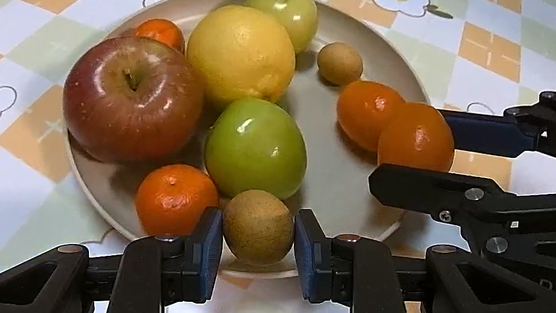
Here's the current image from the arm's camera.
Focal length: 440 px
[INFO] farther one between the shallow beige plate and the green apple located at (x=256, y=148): the shallow beige plate
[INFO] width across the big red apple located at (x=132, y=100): 6 centimeters
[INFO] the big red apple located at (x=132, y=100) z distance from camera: 18 centimeters
